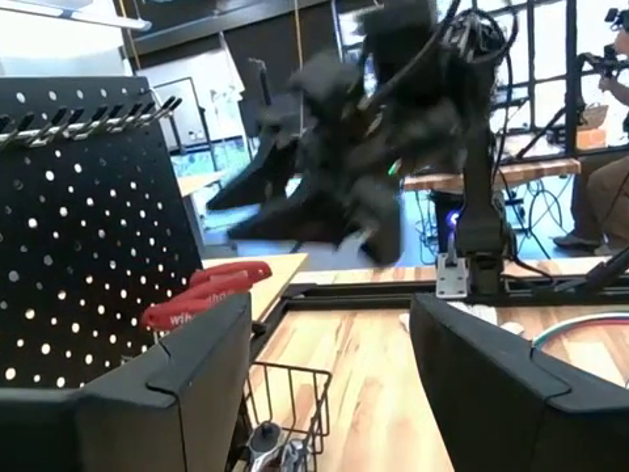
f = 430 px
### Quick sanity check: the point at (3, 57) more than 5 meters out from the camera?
No

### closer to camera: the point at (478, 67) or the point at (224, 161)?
point at (478, 67)

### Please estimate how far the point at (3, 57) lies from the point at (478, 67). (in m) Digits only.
4.44

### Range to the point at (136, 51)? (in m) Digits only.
4.49

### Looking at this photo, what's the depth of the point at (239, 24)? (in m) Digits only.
4.10

